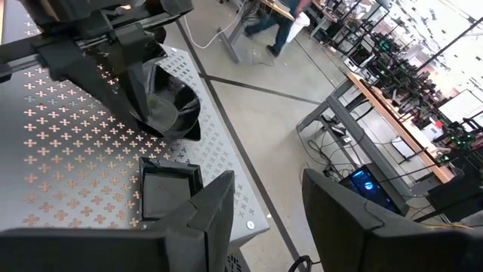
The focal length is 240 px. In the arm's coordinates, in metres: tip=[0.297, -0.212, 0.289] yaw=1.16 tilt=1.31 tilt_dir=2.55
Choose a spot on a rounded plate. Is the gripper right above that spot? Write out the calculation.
Rounded plate: pixel (170, 106)
Where the gripper would land: below the picture
Offset right in the picture ≈ -0.044 m
Offset up in the picture ≈ 0.168 m
Picture right, in the arm's axes = (cos(yaw), sin(yaw)) = (cos(1.16), sin(1.16)) = (0.399, 0.917)
Picture up, in the arm's axes = (-sin(yaw), cos(yaw)) = (-0.917, 0.399)
Move = offset right × picture right + offset up × picture up = -0.044 × (0.399, 0.917) + 0.168 × (-0.917, 0.399) = (-0.172, 0.027) m
New position = tip + move = (0.297, -0.212) + (-0.172, 0.027) = (0.125, -0.185) m
Distance to move = √((-0.172)² + 0.027²) = 0.174 m
Lined up (within 0.02 m)? 0.174 ≥ 0.02, so no
